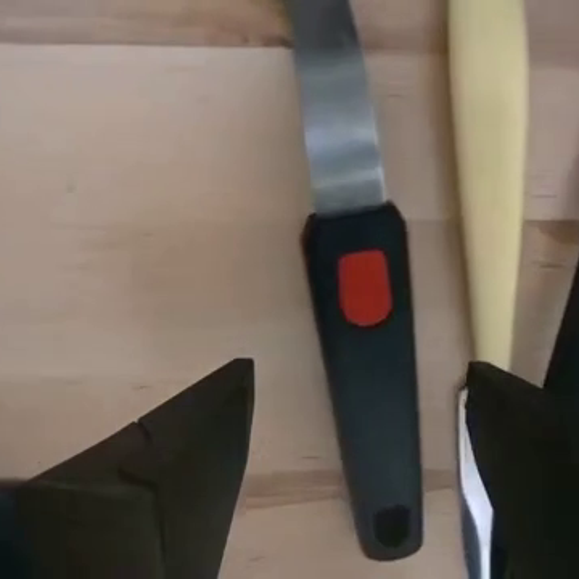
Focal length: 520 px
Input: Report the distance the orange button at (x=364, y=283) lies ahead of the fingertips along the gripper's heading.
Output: 2.9 centimetres.
